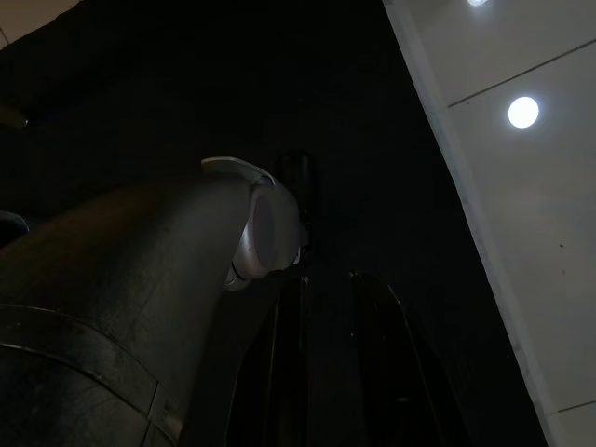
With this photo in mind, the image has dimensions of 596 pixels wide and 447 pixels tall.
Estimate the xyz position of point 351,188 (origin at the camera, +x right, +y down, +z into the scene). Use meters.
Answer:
(0.087, -0.048, 0.616)

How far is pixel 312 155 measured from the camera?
616 mm

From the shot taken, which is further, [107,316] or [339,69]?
[339,69]

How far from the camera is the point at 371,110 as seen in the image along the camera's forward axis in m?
0.602

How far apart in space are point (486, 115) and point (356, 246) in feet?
0.946

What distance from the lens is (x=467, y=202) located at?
0.605m

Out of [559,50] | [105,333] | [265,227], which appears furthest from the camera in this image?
[559,50]

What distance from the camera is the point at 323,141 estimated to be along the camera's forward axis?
614 mm

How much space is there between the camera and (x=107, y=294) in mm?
111

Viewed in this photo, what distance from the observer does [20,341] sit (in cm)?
9.5

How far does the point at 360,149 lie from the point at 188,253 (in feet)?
1.631

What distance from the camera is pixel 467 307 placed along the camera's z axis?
0.613 metres

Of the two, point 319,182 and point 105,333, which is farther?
point 319,182

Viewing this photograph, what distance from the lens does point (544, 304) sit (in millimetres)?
603

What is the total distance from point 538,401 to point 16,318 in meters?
0.753

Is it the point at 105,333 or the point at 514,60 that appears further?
the point at 514,60

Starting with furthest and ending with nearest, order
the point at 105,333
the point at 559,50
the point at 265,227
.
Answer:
the point at 559,50 → the point at 265,227 → the point at 105,333

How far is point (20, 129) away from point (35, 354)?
0.768 meters

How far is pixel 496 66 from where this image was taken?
1.893ft

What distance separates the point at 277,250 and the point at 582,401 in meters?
0.622

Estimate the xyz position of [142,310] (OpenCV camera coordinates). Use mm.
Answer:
(-48, 29, 116)

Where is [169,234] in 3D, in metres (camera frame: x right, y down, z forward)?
(-0.050, 0.006, 0.148)

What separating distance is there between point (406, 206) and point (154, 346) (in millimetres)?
545
